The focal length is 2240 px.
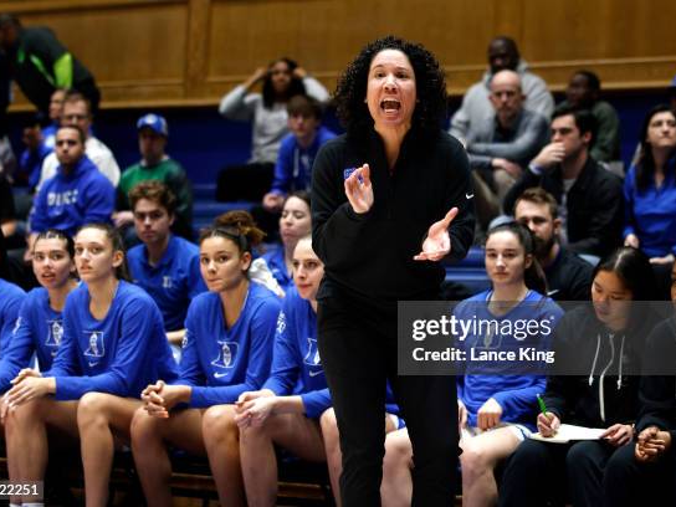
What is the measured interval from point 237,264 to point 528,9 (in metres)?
5.23

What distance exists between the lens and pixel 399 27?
12.6 metres

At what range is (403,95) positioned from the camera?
4.31 m

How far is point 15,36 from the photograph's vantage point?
12759 mm

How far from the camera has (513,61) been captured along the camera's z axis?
34.9 feet

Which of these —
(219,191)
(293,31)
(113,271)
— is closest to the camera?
(113,271)

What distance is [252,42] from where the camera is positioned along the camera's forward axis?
13.5 metres

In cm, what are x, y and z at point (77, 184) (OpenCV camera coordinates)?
(-121, -32, 1038)

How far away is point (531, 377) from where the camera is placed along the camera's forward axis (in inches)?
260

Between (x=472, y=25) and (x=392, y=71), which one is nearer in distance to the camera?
(x=392, y=71)

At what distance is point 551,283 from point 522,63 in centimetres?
337

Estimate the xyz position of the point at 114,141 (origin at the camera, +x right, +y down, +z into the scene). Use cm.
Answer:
(-140, -71, 1410)

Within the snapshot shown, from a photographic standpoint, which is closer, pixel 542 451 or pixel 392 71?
pixel 392 71

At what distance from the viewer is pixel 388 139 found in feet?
14.3

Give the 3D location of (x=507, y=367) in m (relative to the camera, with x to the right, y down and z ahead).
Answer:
(0.50, 0.34, 6.64)

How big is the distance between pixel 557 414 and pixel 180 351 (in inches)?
81.4

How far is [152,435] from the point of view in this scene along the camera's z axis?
22.1 ft

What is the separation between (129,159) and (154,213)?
5055 mm

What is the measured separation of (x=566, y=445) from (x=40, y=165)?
699 centimetres

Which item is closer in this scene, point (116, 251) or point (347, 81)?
point (347, 81)

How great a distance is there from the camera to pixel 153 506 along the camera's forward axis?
6771mm

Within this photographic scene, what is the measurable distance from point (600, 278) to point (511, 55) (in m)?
4.37

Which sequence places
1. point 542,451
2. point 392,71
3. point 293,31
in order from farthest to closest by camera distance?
point 293,31 > point 542,451 > point 392,71
